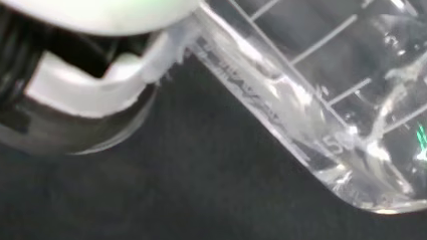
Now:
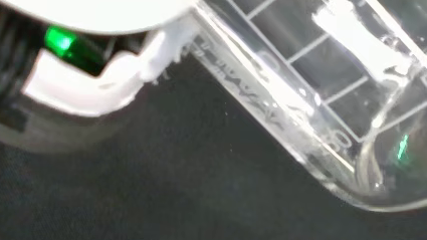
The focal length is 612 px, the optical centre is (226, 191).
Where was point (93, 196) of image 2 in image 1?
[140, 230]
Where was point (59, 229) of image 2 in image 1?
out of view
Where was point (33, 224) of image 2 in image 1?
out of view
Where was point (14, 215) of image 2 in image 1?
out of view
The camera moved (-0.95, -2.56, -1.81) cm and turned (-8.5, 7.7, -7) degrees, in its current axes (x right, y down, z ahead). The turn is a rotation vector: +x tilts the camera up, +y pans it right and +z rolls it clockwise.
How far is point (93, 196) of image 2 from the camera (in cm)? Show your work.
In image 1: (140, 230)
Lens distortion: small
With the camera's turn undone = (140, 230) rotated by (8.5, -7.7, 7) degrees = (55, 123)
Parallax in y = 123 - 196 = -73 px
Pixels from centre = 123 - 191 = -68 px
Depth = (focal length · move down - pixels from centre · move ahead) / parallax = (612 · (-2.56) - (-68) · (-1.81)) / (-73) = (-1566.72 - 123.08) / (-73) = -1689.8 / (-73) = 23.1 cm
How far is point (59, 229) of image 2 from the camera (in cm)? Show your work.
In image 1: out of view, so can't triangulate
Depth ≈ 22.5 cm
